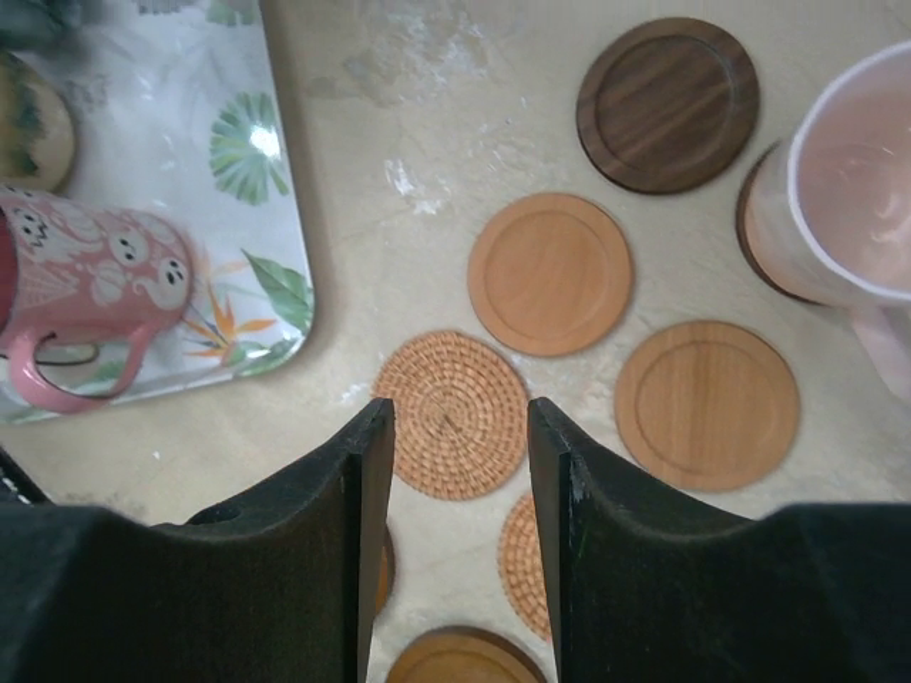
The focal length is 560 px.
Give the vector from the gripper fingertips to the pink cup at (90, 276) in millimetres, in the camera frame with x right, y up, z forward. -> (-197, 54, 143)
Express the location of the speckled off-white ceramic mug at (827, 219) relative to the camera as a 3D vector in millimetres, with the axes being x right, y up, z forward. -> (180, 64, 274)
